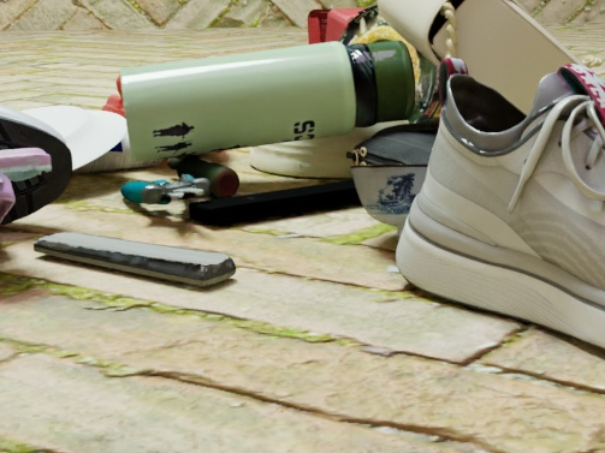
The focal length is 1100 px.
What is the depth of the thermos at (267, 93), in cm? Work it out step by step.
Opposite edges: (124, 116), (414, 78)
Actual size across the line of sight ≈ 23.4 cm
Size in the image = √((414 − 124)² + (116 − 78)²) = 292 px
Distance = focal length × actual size ÷ size in the image = 1100 × 23.4 ÷ 292 = 88.2 cm
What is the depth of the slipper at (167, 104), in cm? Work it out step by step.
Opposite edges: (106, 107), (212, 107)
Actual size across the line of sight ≈ 10.1 cm
Size in the image = 212 − 106 = 106 px
Distance = focal length × actual size ÷ size in the image = 1100 × 10.1 ÷ 106 = 104.8 cm
